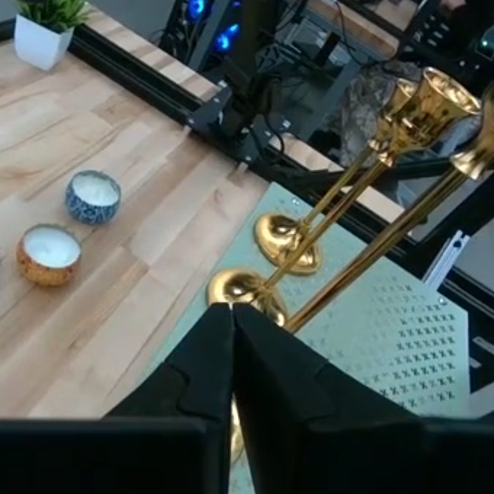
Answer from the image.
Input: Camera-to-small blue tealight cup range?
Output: Close to 55.9 cm.
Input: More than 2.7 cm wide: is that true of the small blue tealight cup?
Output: Yes.
